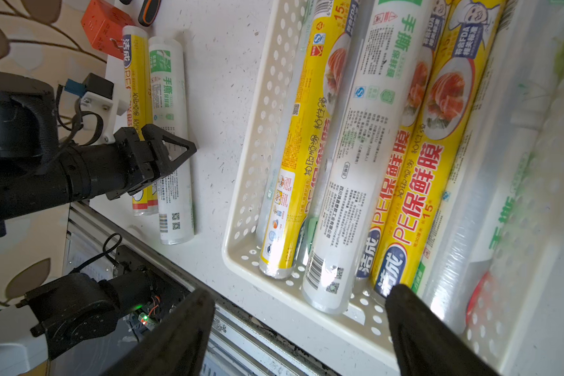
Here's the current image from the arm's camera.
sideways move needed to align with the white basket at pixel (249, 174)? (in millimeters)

51 millimeters to the left.

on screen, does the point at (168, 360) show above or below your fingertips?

Below.

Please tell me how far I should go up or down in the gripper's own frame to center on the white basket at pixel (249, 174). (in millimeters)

21 millimeters down.

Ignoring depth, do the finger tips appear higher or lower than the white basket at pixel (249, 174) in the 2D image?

Lower.

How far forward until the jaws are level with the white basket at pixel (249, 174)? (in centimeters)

16.3 centimeters.

